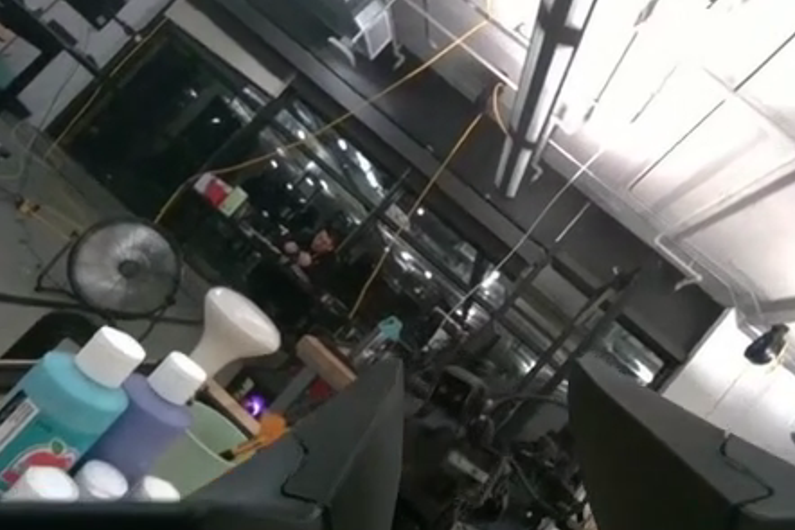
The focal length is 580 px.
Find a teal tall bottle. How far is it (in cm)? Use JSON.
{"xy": [65, 403], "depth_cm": 29.1}
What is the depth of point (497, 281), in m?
4.643
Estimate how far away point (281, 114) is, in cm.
470.3
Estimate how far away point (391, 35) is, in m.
4.875
